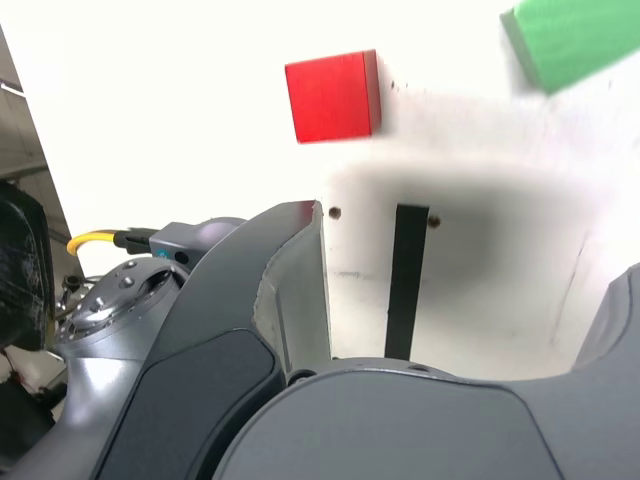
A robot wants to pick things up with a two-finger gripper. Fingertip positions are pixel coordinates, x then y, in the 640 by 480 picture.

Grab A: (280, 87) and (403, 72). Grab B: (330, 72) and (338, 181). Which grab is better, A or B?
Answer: A

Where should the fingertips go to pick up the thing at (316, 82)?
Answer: [[287, 101], [397, 84]]

